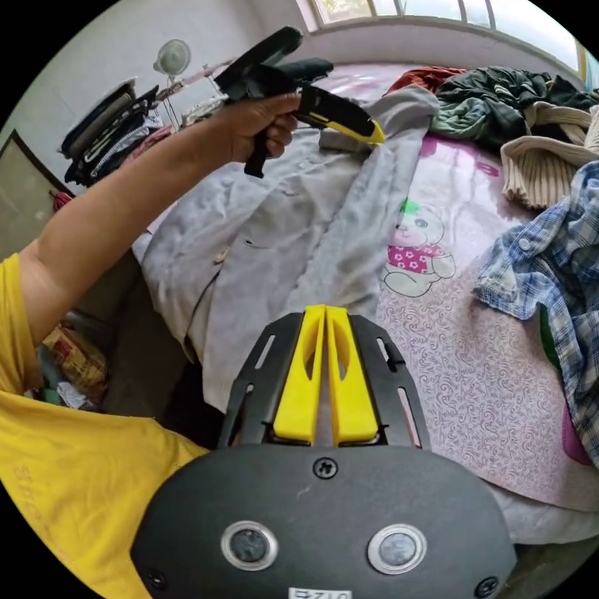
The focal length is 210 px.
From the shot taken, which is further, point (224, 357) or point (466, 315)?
point (224, 357)

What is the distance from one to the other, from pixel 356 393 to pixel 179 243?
0.334 meters

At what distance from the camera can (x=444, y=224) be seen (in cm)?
18.5

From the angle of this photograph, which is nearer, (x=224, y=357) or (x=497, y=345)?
(x=497, y=345)

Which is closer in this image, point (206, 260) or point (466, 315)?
point (466, 315)

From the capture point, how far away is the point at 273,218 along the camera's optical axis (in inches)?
9.58

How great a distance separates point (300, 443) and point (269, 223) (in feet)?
0.758

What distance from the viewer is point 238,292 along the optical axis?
213 millimetres

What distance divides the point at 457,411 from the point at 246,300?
21.2 centimetres

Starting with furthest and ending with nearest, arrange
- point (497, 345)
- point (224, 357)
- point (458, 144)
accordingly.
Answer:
point (458, 144), point (224, 357), point (497, 345)

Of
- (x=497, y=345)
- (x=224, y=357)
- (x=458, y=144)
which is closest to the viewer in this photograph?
(x=497, y=345)

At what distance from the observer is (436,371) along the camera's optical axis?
0.428ft

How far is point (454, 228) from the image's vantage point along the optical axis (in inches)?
7.04

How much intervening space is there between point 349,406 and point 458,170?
34.5cm

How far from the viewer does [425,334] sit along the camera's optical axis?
0.477ft

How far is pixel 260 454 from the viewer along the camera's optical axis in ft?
0.151

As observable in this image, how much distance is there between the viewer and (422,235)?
0.613 ft

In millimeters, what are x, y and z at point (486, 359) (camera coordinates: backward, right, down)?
(-120, 150, 48)

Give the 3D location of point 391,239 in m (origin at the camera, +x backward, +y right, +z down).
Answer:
(-0.194, 0.092, -0.062)

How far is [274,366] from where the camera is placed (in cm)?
7.9

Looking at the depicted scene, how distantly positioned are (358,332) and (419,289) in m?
0.107

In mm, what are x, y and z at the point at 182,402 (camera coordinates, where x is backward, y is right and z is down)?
(-398, -270, 227)

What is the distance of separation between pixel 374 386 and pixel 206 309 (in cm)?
20.5
